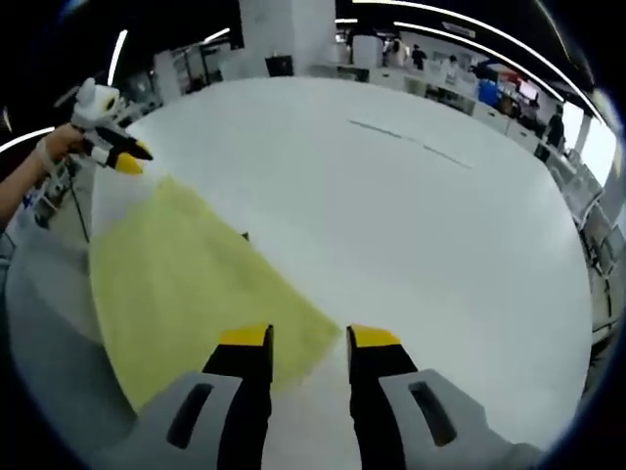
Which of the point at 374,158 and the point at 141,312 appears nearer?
the point at 141,312

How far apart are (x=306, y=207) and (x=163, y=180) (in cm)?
28.9

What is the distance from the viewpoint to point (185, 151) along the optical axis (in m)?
0.39

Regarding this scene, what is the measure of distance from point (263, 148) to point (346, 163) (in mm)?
155

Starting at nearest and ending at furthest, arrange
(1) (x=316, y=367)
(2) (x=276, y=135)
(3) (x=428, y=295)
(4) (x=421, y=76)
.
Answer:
(1) (x=316, y=367)
(3) (x=428, y=295)
(2) (x=276, y=135)
(4) (x=421, y=76)

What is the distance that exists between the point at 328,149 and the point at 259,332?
314 millimetres

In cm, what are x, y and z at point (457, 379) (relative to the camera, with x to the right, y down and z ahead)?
(12.4, 12.1, 10.9)

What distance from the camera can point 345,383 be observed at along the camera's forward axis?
0.407ft

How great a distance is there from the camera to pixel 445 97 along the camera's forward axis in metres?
2.46

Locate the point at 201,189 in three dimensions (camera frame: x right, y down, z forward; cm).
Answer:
(-16.5, -7.0, 28.1)

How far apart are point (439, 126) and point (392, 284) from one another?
1.729 ft

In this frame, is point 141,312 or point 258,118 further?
point 258,118

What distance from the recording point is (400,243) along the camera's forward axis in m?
0.20

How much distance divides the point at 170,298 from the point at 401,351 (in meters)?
0.20

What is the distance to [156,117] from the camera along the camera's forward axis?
85.4 centimetres

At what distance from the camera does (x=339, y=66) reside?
184.7 cm

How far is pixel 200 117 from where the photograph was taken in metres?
0.57

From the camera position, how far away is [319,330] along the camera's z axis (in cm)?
15.1

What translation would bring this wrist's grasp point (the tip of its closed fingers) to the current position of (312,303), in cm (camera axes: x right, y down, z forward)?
(-0.9, 0.1, 4.0)

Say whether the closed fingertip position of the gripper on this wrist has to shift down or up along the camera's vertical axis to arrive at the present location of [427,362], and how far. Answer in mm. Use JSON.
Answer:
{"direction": "down", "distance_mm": 48}

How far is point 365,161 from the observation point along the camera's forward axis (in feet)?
1.00

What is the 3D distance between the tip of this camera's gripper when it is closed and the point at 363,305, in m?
0.05

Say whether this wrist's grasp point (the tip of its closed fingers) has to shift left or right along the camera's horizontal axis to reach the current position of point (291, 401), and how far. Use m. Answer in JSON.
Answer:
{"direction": "left", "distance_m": 0.024}

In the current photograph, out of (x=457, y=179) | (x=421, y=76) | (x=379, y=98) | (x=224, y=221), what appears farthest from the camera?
(x=421, y=76)

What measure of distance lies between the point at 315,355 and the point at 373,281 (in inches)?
3.25

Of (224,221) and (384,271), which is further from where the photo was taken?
(224,221)

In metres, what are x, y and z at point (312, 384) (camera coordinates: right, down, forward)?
(0.002, 0.110, 0.125)
